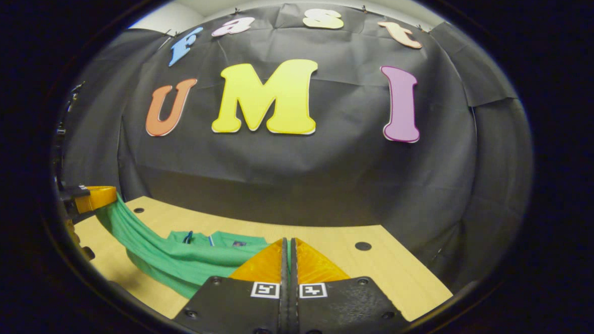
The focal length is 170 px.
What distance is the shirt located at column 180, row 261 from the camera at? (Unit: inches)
9.1
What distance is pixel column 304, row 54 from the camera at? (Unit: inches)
18.3
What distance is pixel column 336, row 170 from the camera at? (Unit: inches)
18.8
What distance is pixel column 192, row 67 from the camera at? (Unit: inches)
19.4
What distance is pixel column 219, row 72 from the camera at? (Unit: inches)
19.4
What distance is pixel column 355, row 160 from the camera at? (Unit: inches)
18.3
